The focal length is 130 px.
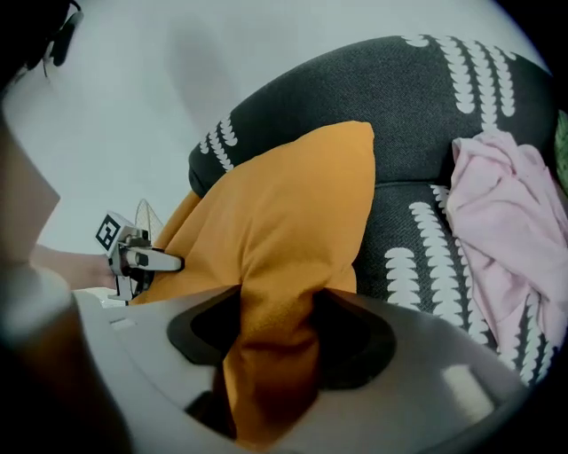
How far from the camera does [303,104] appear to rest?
9.54 inches

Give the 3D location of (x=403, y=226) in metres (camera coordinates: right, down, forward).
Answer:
(0.264, 0.005, 0.230)

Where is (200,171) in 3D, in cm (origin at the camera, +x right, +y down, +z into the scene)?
(-32.3, -21.2, 47.0)

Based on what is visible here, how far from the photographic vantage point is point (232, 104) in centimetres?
33.8

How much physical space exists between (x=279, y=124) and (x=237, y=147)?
15.2cm

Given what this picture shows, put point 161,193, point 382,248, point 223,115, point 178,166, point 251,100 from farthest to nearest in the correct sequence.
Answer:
point 161,193 → point 178,166 → point 223,115 → point 251,100 → point 382,248

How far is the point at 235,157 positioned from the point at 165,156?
55.7cm

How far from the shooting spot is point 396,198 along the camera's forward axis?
26.2 cm

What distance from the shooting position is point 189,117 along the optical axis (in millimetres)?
383

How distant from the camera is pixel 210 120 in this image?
15.48 inches

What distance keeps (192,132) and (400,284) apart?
2.680 feet

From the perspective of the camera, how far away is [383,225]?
0.253 metres

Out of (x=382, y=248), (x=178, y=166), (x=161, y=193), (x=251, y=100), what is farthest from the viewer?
(x=161, y=193)

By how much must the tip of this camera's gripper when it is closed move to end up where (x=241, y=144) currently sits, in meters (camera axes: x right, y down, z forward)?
(-0.110, -0.295, 0.254)

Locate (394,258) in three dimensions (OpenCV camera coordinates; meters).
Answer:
(0.222, 0.067, 0.212)

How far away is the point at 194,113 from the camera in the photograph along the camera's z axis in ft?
1.208

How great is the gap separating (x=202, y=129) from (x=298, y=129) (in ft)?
1.355

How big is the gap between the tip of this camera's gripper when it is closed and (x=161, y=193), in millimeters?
1259

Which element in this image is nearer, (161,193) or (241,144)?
(241,144)

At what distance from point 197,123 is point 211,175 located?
0.230 m

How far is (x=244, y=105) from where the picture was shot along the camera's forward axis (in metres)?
0.302

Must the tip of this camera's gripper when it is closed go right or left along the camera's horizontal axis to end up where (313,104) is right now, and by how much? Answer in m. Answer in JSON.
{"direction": "right", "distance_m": 0.080}

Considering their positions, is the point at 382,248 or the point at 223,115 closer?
the point at 382,248

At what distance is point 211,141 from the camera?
402 mm

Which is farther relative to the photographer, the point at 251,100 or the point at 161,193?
the point at 161,193

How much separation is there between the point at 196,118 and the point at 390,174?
676 mm
